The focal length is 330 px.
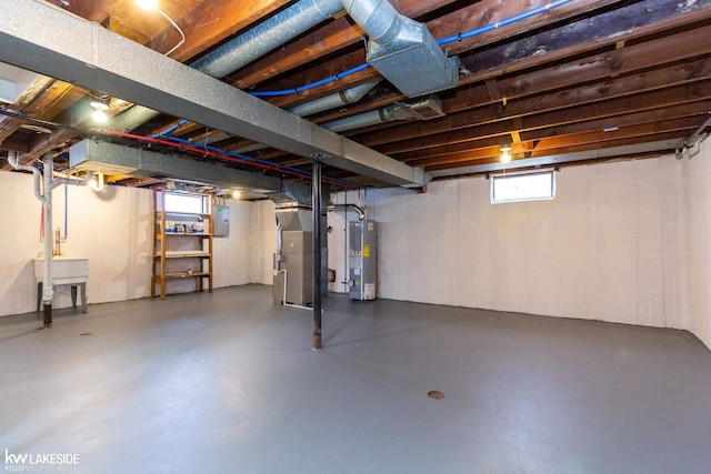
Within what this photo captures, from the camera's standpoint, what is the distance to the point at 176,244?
697 cm

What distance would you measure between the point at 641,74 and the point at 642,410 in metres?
2.40

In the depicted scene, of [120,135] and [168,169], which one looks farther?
[168,169]

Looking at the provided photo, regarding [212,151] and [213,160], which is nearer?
[212,151]

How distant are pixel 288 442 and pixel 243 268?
6.90 metres

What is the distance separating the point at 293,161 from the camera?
4.75 m

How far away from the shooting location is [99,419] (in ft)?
6.89

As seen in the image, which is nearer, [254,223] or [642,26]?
[642,26]

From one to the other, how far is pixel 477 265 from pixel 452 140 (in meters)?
2.50

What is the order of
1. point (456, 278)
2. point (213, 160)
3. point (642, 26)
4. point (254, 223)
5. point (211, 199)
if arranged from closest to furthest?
point (642, 26), point (213, 160), point (456, 278), point (211, 199), point (254, 223)

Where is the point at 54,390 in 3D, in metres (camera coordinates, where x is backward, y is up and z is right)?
(-2.48, -1.14, -2.23)

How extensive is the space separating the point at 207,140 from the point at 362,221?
124 inches

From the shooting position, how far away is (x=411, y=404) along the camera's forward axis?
231 cm

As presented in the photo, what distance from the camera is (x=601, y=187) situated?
15.1 feet

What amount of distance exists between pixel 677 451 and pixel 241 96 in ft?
11.3

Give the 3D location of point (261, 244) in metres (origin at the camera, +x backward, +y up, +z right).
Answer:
(-8.47, -0.20, -2.38)

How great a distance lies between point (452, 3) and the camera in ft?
6.19

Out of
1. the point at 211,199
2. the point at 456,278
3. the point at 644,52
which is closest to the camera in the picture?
the point at 644,52

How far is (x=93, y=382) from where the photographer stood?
8.59 ft

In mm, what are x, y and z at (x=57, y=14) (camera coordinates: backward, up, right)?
(-1570, 1043, -1400)

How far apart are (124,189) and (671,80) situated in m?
7.57

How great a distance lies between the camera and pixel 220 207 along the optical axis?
25.1 ft

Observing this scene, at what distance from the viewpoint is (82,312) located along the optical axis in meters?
5.09
